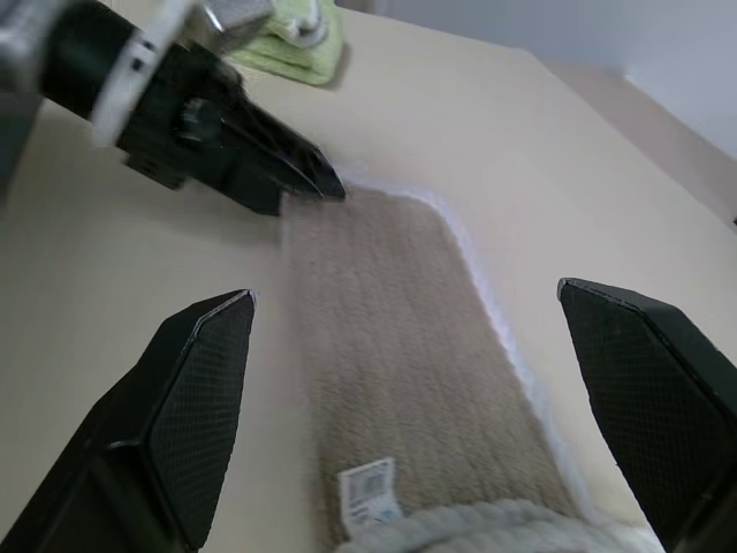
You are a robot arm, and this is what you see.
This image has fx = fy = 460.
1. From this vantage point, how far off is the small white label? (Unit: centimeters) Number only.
16.3
